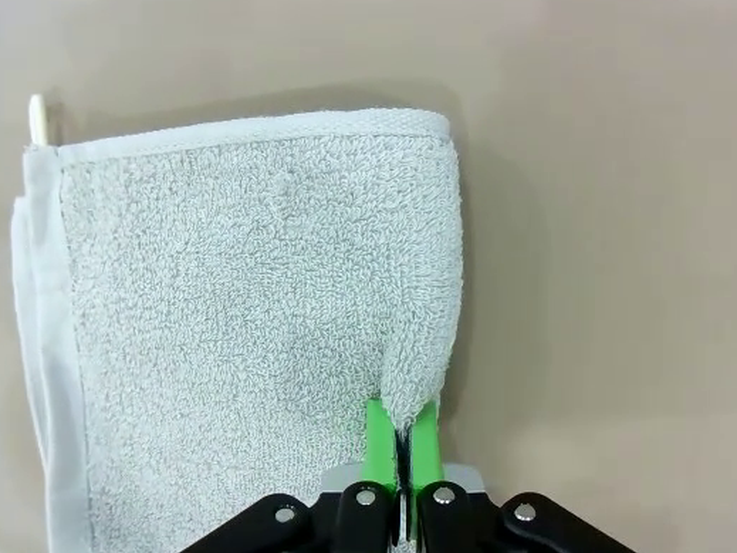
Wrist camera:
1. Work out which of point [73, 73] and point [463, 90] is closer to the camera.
point [463, 90]
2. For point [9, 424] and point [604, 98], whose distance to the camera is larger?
point [9, 424]
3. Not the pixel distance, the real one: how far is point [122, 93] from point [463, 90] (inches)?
5
